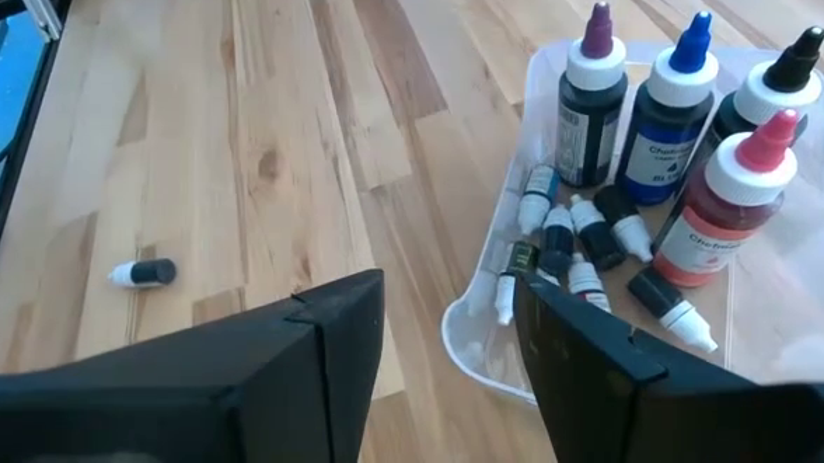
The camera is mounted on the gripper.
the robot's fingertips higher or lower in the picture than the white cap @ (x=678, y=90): lower
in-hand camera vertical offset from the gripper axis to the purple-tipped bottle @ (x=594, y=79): up by 38 mm
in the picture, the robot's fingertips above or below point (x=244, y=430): above
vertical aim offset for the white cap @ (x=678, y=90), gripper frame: up by 35 mm
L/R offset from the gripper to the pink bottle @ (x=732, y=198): right by 116 mm
